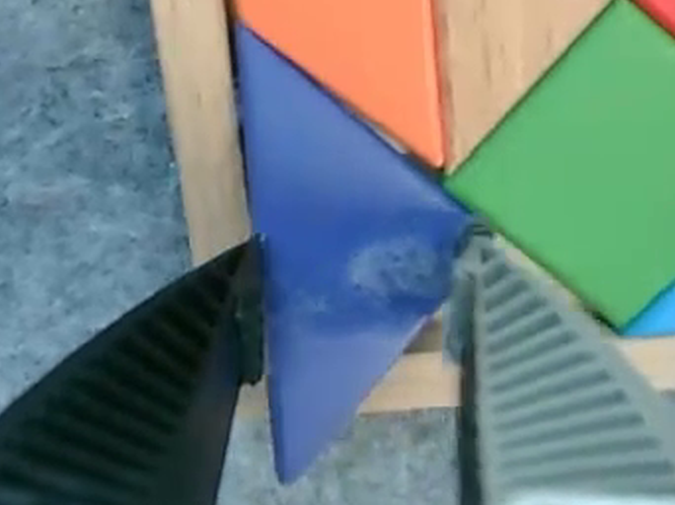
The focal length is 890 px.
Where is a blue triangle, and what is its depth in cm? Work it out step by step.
Position in the image: (362, 235)
Opposite edges: (262, 254), (458, 235)
Span in the image = √((458 − 262)² + (254 − 235)²) = 197 px
Actual span ≈ 2.9 cm
Distance from the camera = focal length × actual span ÷ span in the image = 890 × 2.9 ÷ 197 = 13.1 cm
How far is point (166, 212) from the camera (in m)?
0.136
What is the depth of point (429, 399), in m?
0.142
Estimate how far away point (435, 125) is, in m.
0.127
